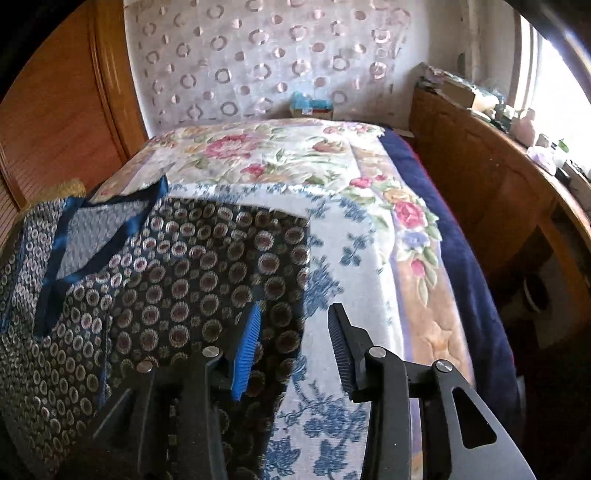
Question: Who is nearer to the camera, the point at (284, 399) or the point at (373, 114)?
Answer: The point at (284, 399).

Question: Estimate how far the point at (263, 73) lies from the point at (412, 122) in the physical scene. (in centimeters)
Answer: Approx. 123 cm.

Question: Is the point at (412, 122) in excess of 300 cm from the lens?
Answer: No.

